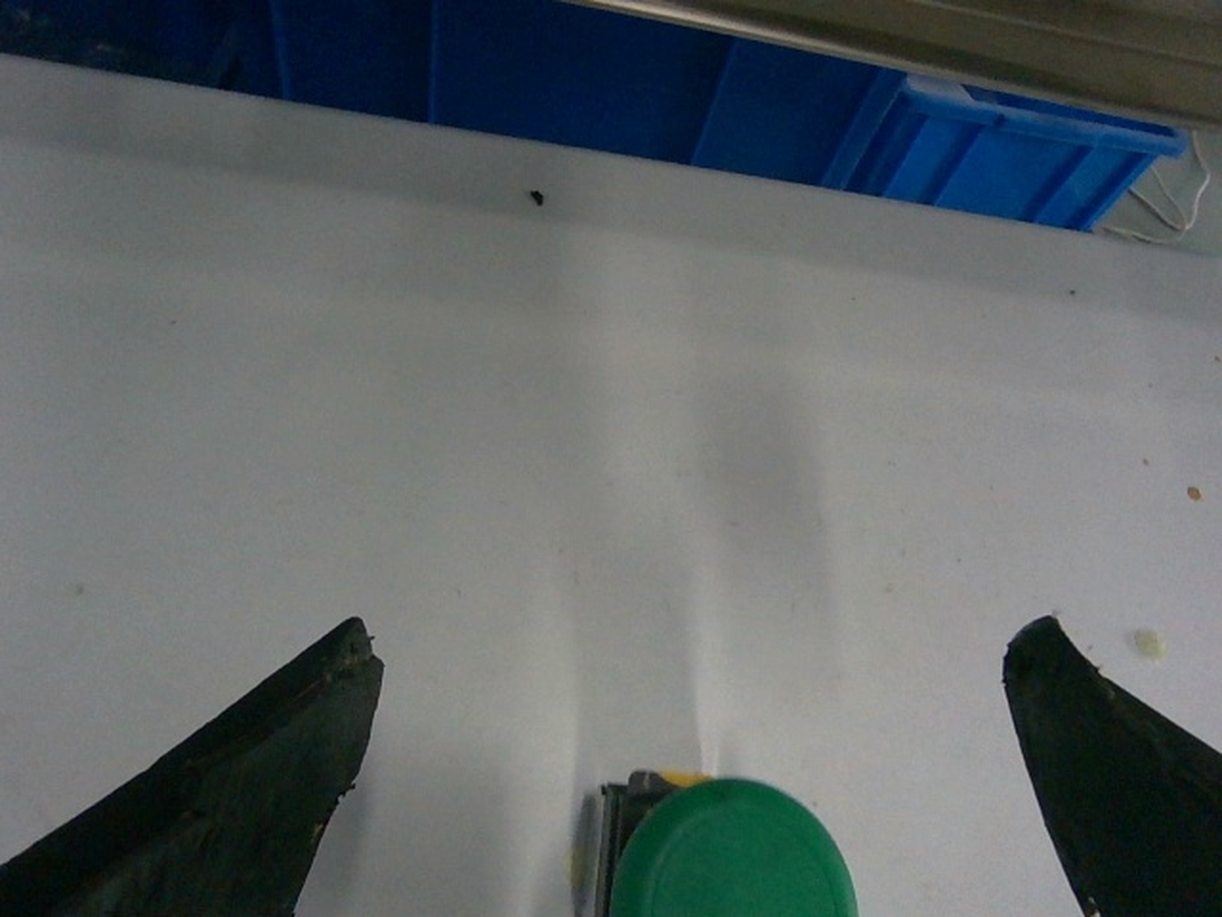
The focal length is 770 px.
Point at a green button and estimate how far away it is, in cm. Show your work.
Pixel: (728, 849)
Edge pixels: (625, 848), (837, 848)
Size in the image = 837 − 625 = 212 px
Real size ≈ 3.3 cm
Depth = focal length × real size ÷ size in the image = 770 × 3.3 ÷ 212 = 12.0 cm
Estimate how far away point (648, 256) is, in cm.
25.8
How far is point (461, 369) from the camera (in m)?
0.227
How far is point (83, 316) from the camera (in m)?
0.212
